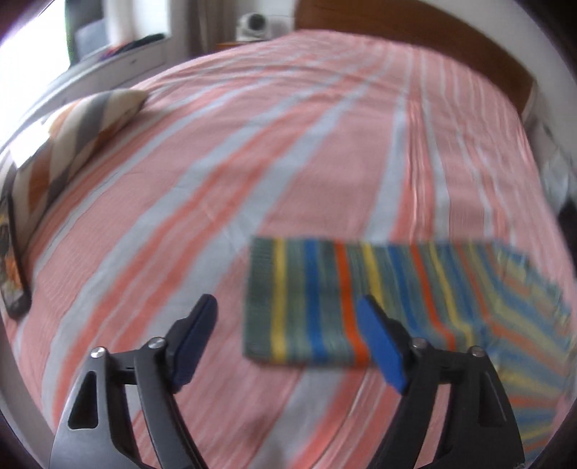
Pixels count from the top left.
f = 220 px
### Which of the bed at column 252, row 152 and point column 276, row 78 is the camera farther from?
point column 276, row 78

### is point column 231, row 90 behind point column 376, row 290 depth-wise
(yes/no)
Yes.

### Measured from the camera, is point column 433, row 368 farther than point column 381, row 262? (yes/no)
No.

### What is the distance between the camera and point column 309, row 266 in inches?
6.8

### Tell me how far into the scene point column 215, row 230 sits, measured from the camera. Give it in inches.
7.2

### Say how far point column 215, row 230 is from point column 433, row 368. Give it in inches.
7.0

